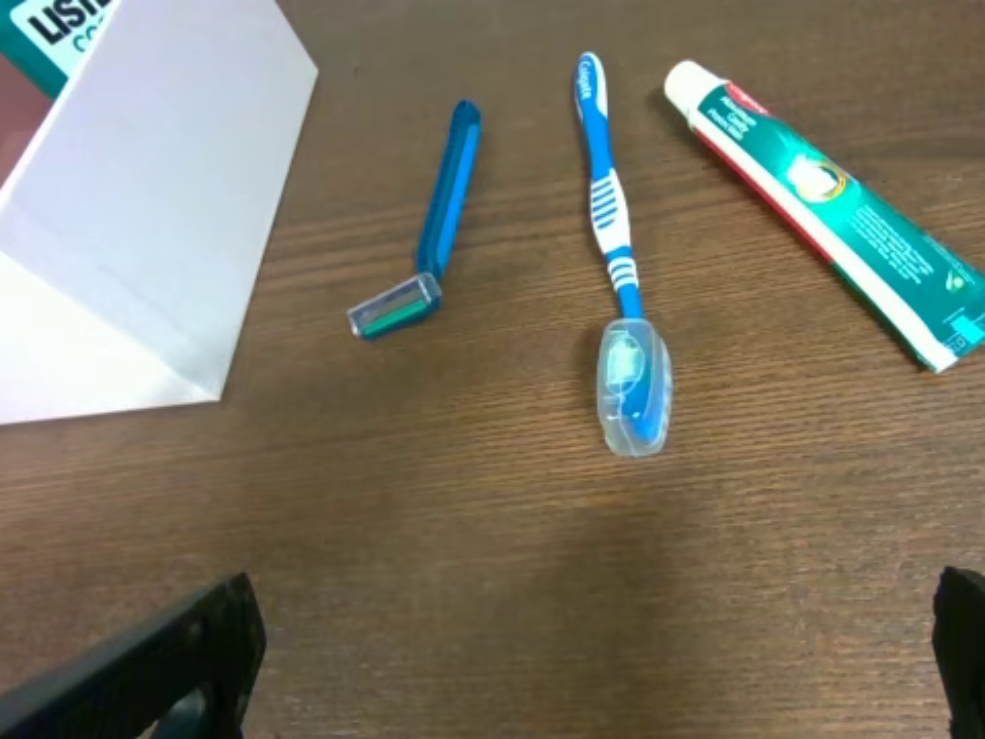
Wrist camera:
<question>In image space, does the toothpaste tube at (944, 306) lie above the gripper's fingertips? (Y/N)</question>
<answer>Y</answer>
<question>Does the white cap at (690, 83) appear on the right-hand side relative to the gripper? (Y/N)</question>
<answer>Y</answer>
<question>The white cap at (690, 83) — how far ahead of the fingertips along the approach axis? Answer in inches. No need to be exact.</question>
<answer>8 inches</answer>
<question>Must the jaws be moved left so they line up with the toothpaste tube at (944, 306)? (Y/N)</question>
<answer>N</answer>
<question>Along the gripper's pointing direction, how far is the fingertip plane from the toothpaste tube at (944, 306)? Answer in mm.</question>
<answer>110 millimetres</answer>
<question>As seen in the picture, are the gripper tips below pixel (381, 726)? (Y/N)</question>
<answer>N</answer>
